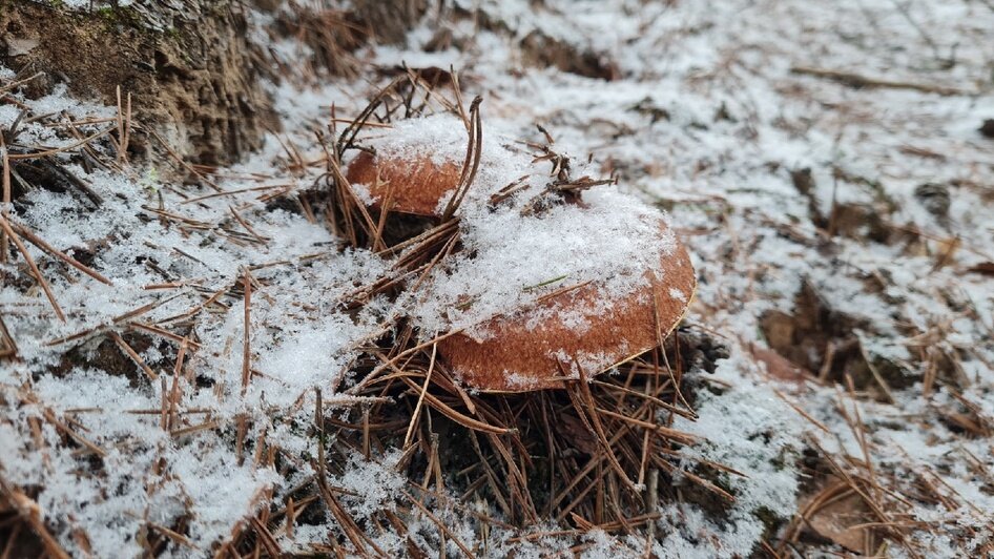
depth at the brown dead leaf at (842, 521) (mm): 215
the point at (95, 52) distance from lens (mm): 199
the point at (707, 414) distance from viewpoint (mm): 225
